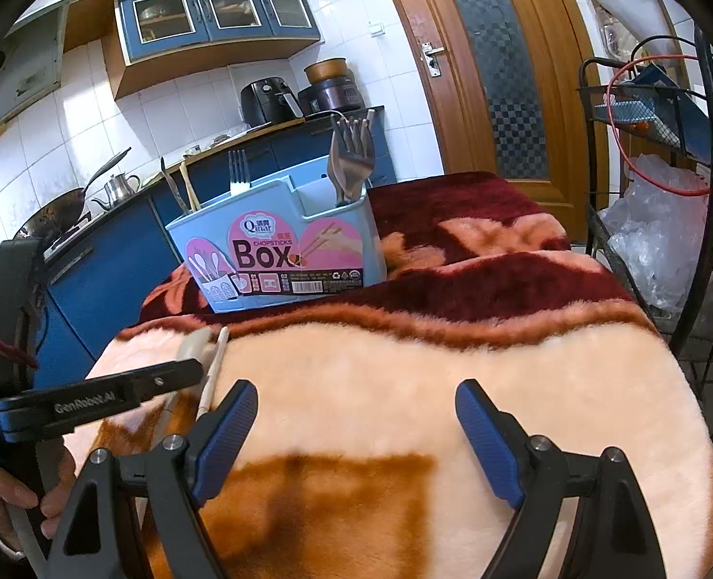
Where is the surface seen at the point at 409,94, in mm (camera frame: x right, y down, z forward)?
(267, -995, 1242)

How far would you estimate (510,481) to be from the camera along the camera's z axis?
5.9 centimetres

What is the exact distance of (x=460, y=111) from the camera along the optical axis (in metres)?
1.099

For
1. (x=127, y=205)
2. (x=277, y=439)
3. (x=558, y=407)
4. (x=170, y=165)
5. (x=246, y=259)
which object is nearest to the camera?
(x=558, y=407)

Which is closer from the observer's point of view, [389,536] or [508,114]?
[389,536]

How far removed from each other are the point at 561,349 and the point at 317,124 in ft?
3.954

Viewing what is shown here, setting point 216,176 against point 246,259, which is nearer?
point 246,259

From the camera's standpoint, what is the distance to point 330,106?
49.28 inches

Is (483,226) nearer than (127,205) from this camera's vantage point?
Yes

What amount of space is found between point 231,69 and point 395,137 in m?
0.994

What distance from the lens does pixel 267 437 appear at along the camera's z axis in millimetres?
140

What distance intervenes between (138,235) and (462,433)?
0.839 metres

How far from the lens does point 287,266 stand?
0.778 feet

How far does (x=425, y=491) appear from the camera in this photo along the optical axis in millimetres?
96

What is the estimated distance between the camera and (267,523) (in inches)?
3.77

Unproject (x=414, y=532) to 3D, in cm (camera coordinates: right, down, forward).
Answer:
(2.2, 9.1, 8.1)

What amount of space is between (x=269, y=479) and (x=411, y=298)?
14.9 cm

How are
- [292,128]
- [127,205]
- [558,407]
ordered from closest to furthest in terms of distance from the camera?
1. [558,407]
2. [127,205]
3. [292,128]

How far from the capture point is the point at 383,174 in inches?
58.06

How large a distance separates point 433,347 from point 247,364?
5.07 inches

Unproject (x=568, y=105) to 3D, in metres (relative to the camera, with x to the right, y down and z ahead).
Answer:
(0.898, -0.803, 0.820)

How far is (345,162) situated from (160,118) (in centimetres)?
136.2

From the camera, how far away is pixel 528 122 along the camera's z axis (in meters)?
0.981
